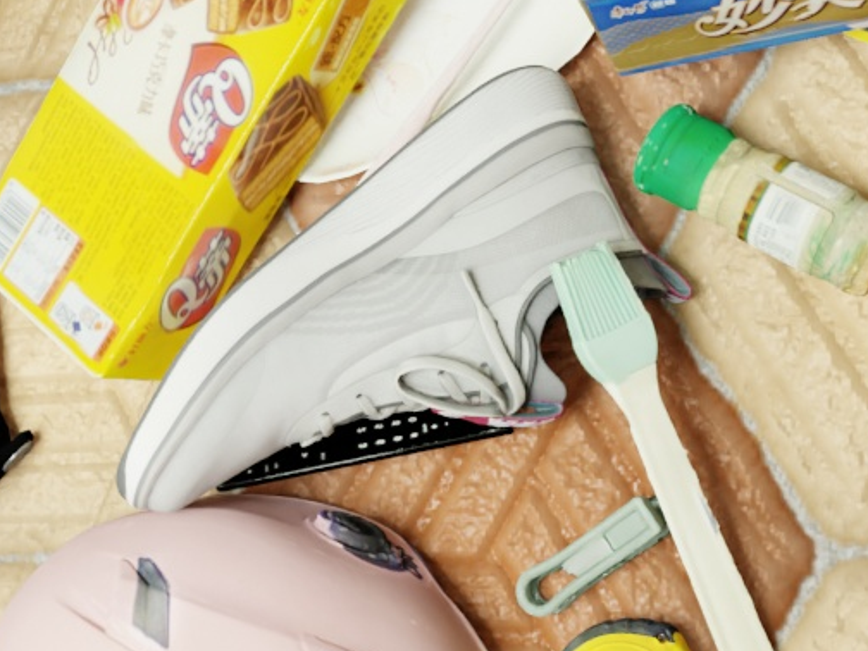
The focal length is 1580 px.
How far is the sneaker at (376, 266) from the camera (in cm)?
68.3
